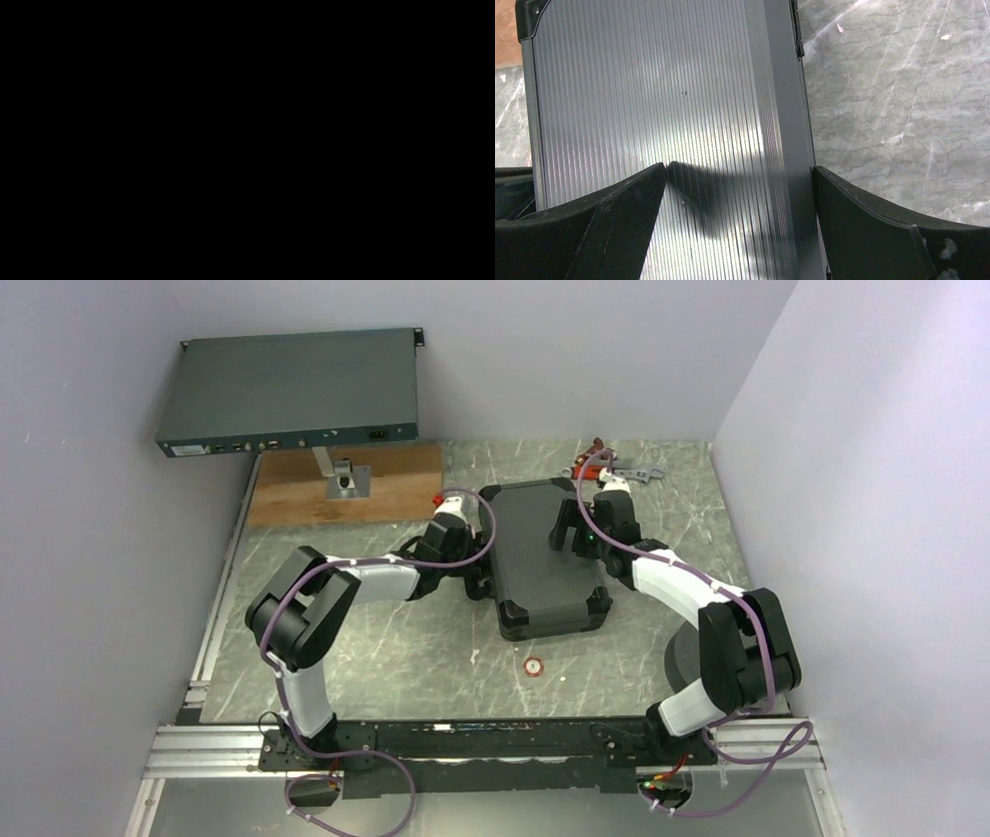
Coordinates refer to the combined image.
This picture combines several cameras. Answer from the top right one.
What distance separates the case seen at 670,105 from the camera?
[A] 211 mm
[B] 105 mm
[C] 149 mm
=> C
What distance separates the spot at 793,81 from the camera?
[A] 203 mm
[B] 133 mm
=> B
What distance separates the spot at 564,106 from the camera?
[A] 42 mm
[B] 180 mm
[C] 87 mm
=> B
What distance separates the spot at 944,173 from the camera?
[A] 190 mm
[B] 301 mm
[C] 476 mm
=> A
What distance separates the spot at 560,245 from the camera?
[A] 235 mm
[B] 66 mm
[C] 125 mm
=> B
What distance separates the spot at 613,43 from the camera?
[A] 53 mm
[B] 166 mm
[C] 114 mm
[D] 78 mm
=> B
